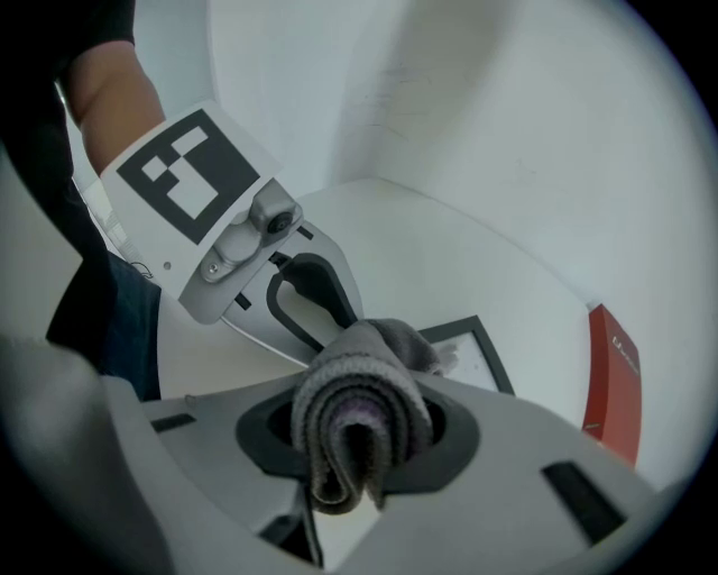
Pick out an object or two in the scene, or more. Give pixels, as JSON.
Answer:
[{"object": "soft rolled cloth", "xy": [365, 377]}]

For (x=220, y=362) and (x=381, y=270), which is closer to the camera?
(x=220, y=362)

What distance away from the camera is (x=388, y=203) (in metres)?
0.354

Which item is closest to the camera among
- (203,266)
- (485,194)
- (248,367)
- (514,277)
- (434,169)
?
(203,266)

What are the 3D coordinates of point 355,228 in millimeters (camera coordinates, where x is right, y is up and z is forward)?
(-10, 99, 290)

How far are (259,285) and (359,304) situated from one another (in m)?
0.088

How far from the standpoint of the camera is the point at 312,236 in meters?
0.137

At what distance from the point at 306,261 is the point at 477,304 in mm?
207

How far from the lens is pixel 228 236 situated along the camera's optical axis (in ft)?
0.283

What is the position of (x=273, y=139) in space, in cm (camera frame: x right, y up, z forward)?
(-40.6, 67.4, 59.2)

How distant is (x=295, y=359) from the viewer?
0.373 feet

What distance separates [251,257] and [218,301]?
0.035 metres

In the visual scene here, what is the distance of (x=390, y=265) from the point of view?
0.764 feet

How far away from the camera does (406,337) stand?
126 millimetres

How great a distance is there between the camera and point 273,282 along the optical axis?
0.372 ft

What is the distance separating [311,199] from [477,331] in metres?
0.416

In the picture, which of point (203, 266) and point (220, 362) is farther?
point (220, 362)

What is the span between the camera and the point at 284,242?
0.395ft
